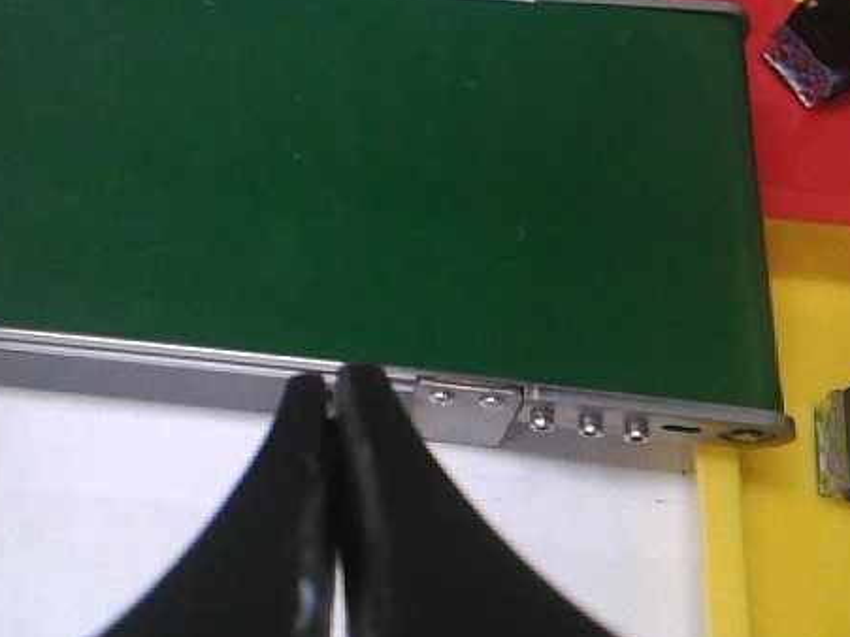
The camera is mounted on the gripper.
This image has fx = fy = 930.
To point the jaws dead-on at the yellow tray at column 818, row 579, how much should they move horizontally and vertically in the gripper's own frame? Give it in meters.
0.163 meters to the right and 0.166 meters down
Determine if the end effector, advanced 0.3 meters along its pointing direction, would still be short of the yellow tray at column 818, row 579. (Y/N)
N
